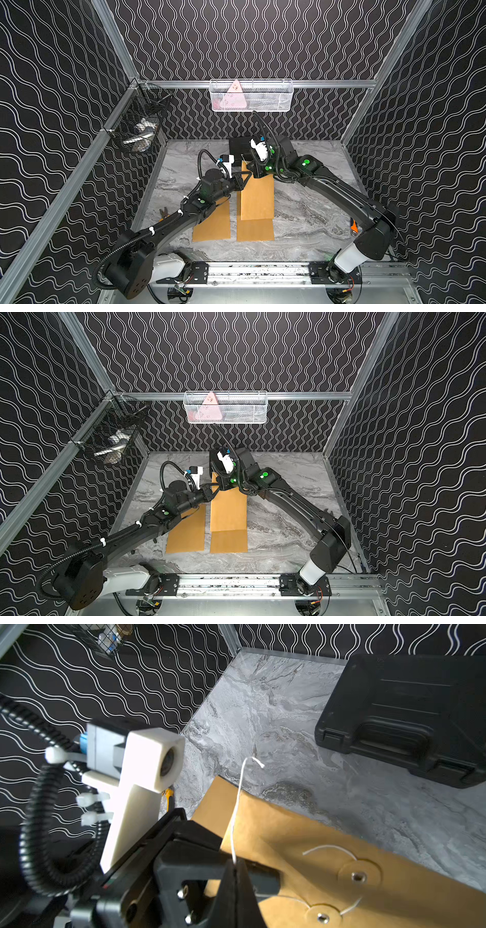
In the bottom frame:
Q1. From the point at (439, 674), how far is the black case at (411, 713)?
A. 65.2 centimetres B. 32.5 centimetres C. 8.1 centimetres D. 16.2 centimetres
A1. C

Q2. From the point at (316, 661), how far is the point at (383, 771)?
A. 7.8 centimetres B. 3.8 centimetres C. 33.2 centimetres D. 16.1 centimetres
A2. C

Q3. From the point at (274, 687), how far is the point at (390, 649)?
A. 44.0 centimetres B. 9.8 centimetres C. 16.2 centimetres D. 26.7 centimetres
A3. D

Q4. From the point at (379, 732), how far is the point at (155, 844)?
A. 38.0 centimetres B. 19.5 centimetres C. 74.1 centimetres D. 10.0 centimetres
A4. A

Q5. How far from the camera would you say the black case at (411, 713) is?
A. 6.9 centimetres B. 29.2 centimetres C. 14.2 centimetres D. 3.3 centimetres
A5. B

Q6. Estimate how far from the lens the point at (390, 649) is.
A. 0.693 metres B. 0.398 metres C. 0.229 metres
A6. B

